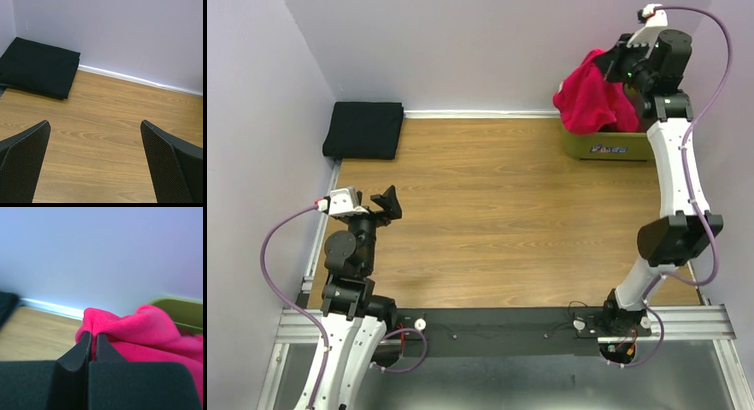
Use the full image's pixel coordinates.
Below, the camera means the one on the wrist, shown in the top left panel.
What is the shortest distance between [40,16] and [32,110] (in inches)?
13.48

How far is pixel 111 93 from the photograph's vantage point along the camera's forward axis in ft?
2.033

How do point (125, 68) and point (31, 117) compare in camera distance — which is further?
point (125, 68)

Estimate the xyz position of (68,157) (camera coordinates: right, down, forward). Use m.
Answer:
(-0.080, 0.138, 0.403)

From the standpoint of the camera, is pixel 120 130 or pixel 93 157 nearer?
pixel 93 157

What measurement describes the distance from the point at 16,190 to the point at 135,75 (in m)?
0.693

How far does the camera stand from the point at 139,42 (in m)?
0.634

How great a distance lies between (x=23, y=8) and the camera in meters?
0.568

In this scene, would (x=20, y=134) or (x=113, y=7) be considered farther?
(x=113, y=7)

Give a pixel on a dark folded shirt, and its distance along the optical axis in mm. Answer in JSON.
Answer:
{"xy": [34, 66], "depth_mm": 545}

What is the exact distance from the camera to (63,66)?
1.934ft

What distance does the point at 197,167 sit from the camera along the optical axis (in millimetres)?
63

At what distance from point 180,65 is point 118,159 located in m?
0.495

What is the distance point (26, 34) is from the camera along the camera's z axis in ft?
2.061

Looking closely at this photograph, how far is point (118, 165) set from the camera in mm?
420

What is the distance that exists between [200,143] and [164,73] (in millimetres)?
318

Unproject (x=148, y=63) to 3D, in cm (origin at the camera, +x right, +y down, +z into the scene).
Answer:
(19.6, -15.8, 69.3)

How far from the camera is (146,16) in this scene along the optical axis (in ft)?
1.876
